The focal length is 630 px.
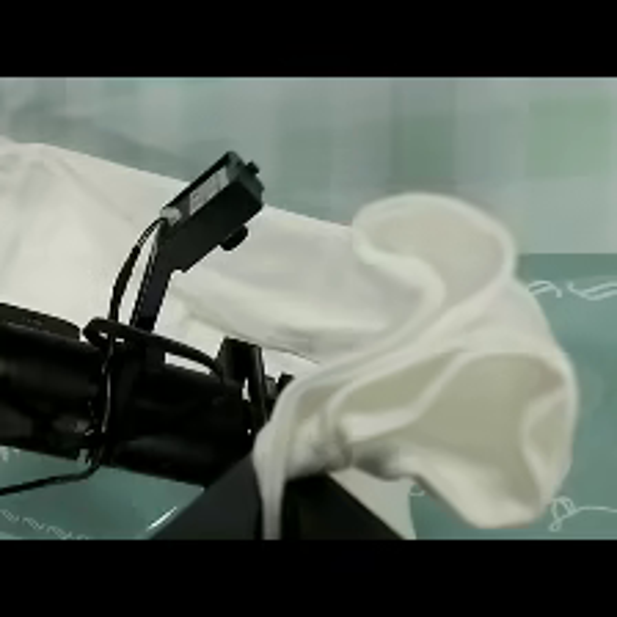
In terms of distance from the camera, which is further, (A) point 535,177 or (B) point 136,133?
(B) point 136,133

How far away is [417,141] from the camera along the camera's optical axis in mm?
378

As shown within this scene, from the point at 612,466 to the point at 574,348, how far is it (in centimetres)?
6.5

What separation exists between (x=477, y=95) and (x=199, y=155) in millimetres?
195

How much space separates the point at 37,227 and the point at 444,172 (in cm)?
34.2

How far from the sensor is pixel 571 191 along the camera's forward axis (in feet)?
1.112

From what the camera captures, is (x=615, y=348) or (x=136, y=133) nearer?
(x=615, y=348)

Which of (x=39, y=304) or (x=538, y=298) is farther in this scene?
(x=39, y=304)

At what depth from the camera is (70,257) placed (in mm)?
518

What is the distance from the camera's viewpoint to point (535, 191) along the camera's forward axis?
34.8 cm

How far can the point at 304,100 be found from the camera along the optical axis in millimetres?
411

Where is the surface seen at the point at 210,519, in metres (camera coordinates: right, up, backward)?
(-0.012, -0.039, -0.138)

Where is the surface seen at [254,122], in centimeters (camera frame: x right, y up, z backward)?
(-0.9, 15.0, -43.1)

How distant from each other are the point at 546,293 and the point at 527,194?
2.21 inches

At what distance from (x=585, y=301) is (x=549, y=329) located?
0.023 metres

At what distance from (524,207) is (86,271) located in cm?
33.0

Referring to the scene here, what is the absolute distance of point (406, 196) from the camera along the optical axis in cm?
38.6

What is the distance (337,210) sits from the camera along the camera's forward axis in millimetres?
410

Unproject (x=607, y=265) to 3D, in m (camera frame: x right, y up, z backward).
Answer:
(0.177, 0.040, -0.331)

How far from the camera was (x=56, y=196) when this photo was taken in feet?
1.741

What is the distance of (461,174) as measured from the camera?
36.7 centimetres
